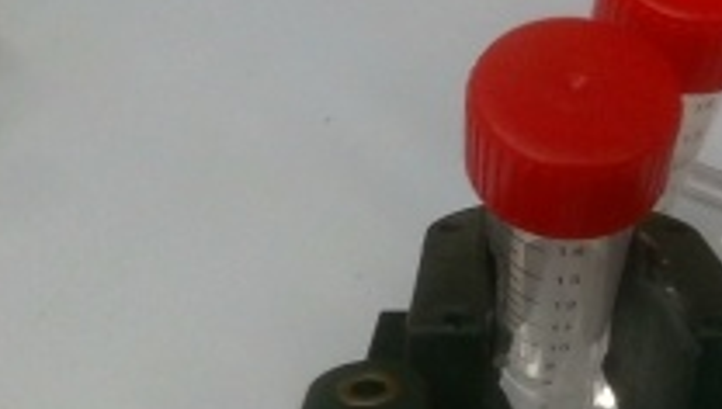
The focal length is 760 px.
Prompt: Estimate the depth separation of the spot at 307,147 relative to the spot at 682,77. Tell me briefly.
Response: My estimate is 156 mm.

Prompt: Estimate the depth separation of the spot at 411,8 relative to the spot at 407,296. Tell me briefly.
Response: My estimate is 60 mm.

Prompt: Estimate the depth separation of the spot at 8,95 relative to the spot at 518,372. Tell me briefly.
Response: My estimate is 161 mm.

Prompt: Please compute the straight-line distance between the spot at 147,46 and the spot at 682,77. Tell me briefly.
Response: The distance is about 220 mm.

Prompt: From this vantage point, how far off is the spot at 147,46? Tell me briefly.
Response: Roughly 268 mm.

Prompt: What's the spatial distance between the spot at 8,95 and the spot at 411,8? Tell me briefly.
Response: About 133 mm apart.

